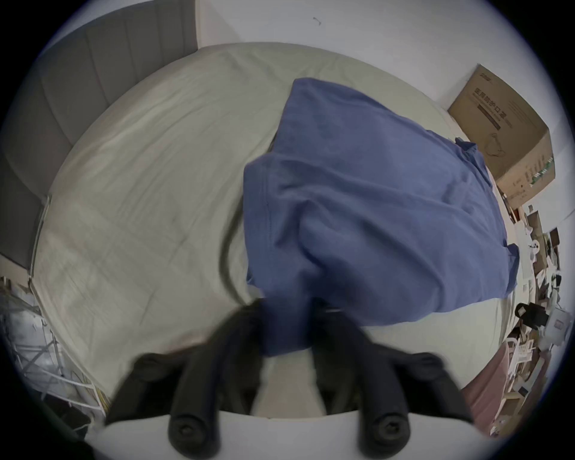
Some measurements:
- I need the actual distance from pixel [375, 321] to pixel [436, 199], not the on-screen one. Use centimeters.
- about 19.8 centimeters
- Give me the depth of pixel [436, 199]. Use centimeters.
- about 18.6 centimeters
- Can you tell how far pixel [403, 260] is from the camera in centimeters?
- about 15.0 centimeters
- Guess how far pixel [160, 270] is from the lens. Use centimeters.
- about 10.1 centimeters
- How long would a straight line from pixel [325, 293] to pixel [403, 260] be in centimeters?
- about 9.4 centimeters
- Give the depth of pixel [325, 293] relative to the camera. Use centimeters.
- about 13.5 centimeters
